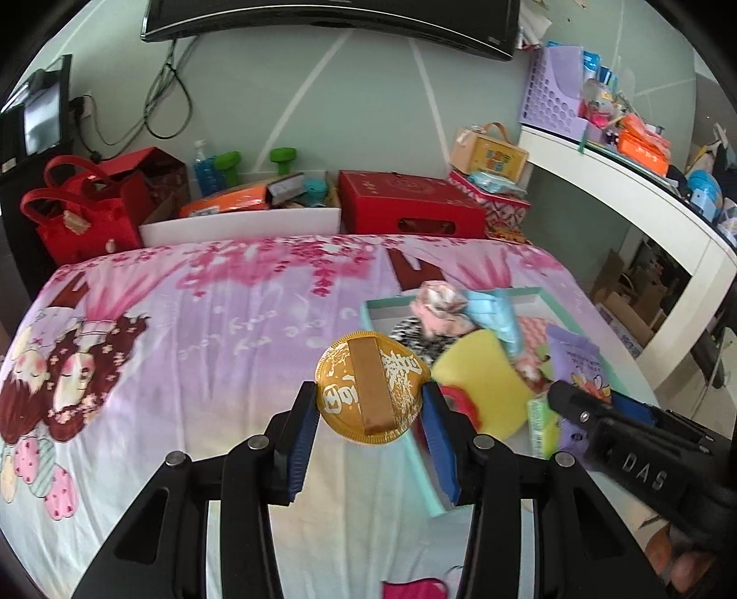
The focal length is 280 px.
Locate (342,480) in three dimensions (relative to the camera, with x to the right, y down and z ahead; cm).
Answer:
(-1.9, 12.9, 19.7)

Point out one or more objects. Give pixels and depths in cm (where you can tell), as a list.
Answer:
- white shelf [645,193]
- teal tray [429,500]: 18.0 cm
- yellow sponge [484,391]: 22.3 cm
- blue cloth [495,314]: 23.6 cm
- round gold foil packet [371,387]: 11.3 cm
- red box [409,203]: 57.8 cm

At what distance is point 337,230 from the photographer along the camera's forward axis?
0.52m

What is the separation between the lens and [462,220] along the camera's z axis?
626 millimetres

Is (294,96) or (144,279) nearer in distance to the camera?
(144,279)

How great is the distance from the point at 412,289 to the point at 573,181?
1.938ft

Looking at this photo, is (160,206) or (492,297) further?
(160,206)

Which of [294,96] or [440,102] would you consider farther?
[440,102]

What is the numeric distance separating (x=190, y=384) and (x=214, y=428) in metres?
0.06

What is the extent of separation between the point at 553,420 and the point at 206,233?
58.7cm

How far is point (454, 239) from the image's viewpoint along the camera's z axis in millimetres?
548

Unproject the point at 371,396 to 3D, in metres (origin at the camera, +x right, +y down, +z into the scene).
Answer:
(0.002, 0.032, 0.111)

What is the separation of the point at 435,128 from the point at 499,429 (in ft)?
2.69

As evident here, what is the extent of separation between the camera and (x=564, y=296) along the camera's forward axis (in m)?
0.43

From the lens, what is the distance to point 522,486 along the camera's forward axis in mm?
64

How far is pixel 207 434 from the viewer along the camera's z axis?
203 millimetres

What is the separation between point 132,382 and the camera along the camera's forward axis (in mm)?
218

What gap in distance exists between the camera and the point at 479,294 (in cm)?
27.4
